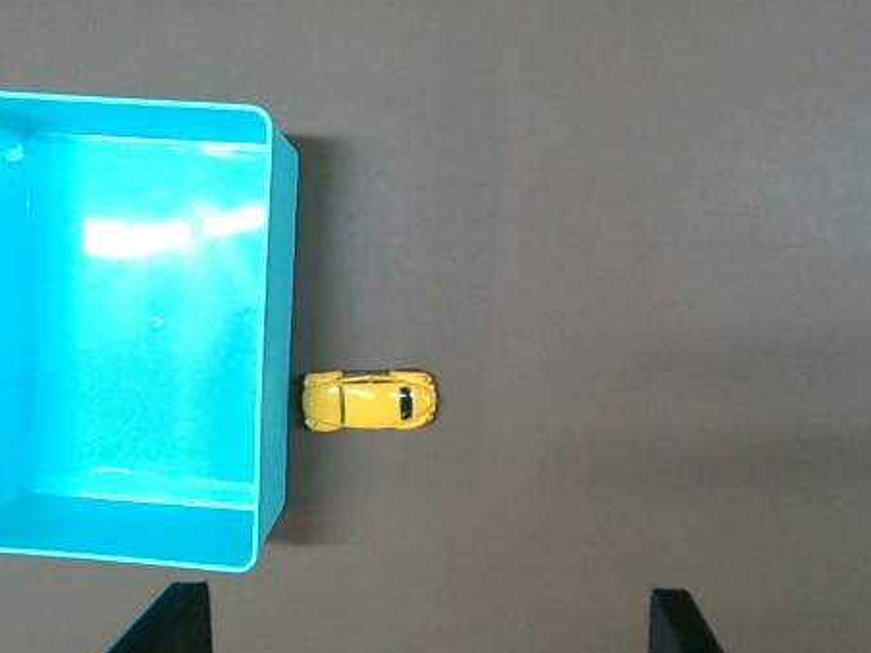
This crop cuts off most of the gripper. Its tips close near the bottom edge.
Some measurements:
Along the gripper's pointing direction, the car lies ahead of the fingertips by 0.415 m.
